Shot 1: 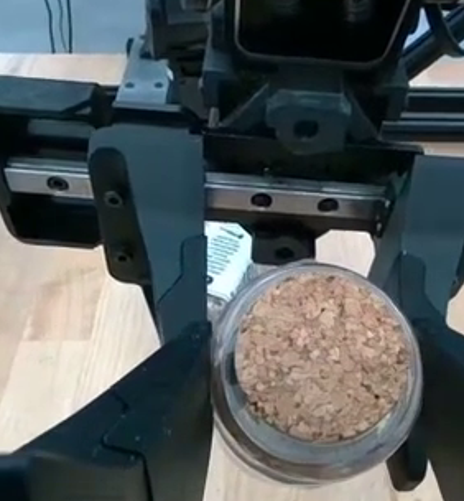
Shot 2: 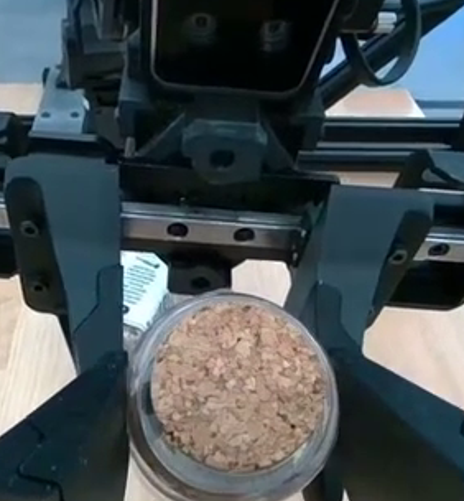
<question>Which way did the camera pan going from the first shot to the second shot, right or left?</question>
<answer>right</answer>
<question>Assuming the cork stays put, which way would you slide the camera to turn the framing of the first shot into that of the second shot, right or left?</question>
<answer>right</answer>
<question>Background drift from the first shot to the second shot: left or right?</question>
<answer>left</answer>
